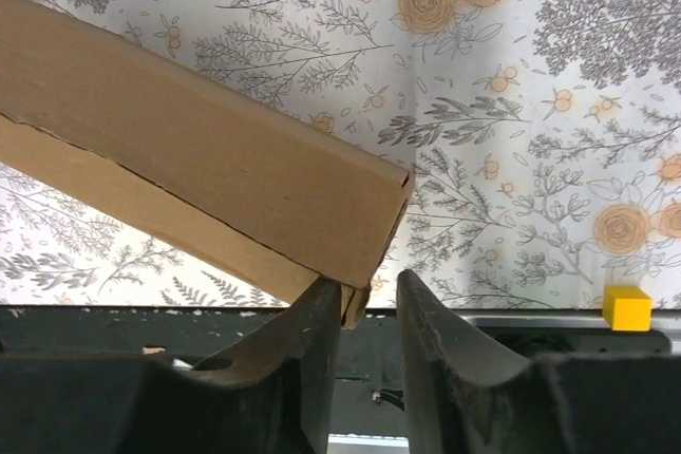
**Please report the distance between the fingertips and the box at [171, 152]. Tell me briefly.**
Close to 3.0 inches.

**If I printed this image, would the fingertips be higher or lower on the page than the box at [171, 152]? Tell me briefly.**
The fingertips are lower in the image.

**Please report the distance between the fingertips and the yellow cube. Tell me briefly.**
Close to 10.3 inches.

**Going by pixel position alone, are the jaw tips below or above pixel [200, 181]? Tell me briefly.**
The jaw tips appear below pixel [200, 181] in the picture.

